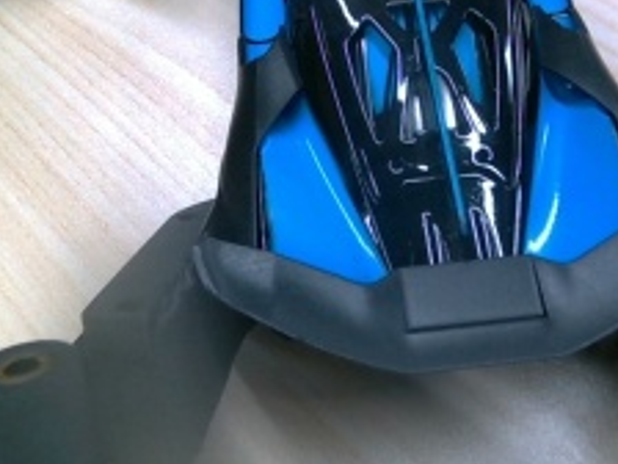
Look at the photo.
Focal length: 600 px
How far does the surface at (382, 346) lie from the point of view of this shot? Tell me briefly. I'd say 2.4 inches.
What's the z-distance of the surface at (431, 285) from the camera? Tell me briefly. Around 2.5 inches.
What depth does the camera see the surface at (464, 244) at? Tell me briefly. Close to 2.7 inches.
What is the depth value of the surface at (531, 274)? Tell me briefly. Its depth is about 2.4 inches.
